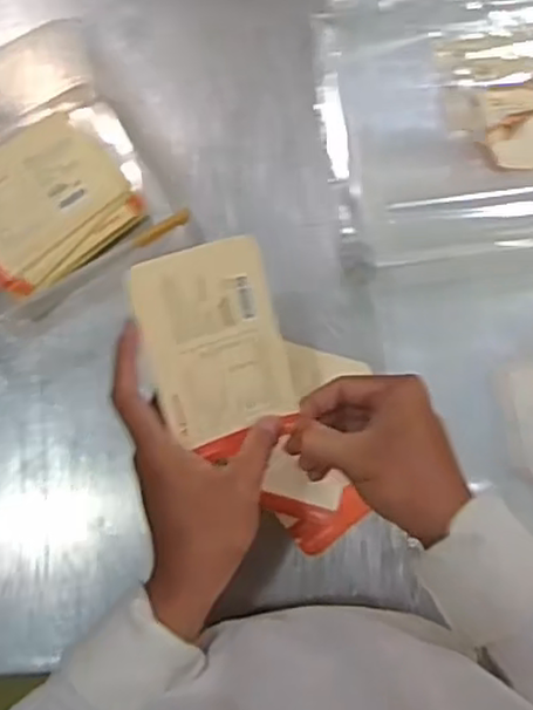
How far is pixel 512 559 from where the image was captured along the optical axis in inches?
17.48

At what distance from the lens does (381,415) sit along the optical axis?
0.478 metres

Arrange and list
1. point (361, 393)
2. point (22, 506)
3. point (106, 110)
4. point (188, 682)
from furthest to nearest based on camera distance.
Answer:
point (106, 110)
point (22, 506)
point (361, 393)
point (188, 682)

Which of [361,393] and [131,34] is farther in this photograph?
[131,34]

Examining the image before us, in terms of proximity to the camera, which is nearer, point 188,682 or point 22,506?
point 188,682

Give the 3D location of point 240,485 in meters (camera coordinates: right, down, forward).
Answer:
(-0.015, 0.075, 0.464)

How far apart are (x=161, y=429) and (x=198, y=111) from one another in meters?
0.332

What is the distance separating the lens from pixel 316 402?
512mm

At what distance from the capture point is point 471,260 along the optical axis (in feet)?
2.158

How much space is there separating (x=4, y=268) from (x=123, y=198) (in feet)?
0.366

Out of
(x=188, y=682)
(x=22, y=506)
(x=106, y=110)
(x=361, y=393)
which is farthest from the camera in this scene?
(x=106, y=110)

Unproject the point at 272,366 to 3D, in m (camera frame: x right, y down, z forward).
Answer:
(0.003, 0.007, 0.498)

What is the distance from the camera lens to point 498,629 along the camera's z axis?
1.442ft

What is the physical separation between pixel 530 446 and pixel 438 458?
7.00 inches

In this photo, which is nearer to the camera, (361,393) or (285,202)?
(361,393)

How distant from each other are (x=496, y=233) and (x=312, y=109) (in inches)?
7.35

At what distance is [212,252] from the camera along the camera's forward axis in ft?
1.580

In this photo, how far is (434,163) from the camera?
665mm

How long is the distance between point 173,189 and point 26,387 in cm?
20.2

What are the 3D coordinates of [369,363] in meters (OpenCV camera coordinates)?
(0.081, 0.007, 0.645)

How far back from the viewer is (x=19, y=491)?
60.9 centimetres

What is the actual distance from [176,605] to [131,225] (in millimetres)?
322

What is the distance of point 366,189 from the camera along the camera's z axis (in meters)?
0.667
